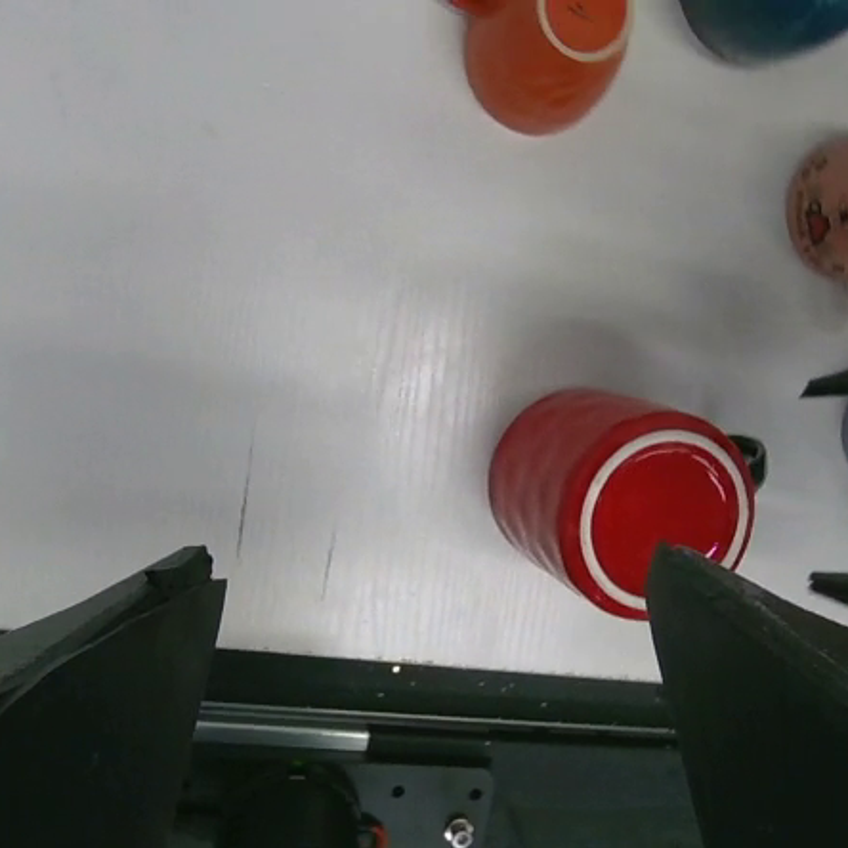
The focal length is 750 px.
If the image is cropped to the columns between its right edge and the orange mug at (545, 58)'s center, is the blue cup at (740, 29)'s center inside the crop?
Answer: Yes.
To start with the leftmost of the two items in the image, which should the arm pick up, the orange mug at (545, 58) or the blue cup at (740, 29)?
Answer: The orange mug.
